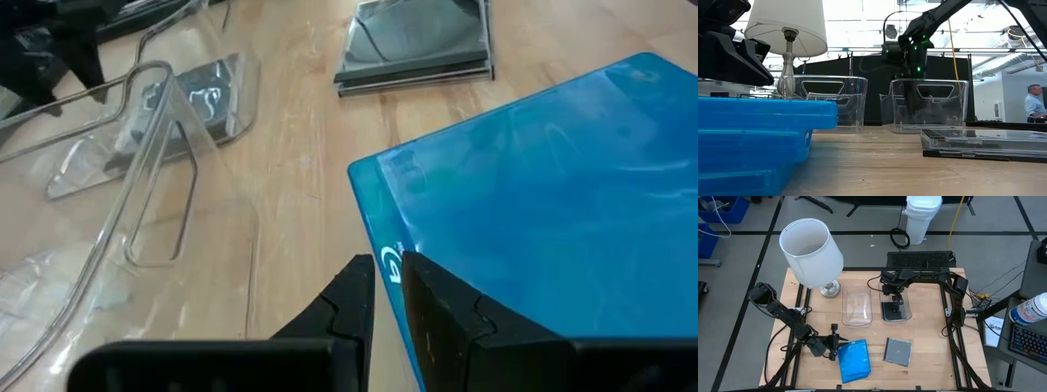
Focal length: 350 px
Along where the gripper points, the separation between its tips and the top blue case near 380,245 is 4.2 centimeters.
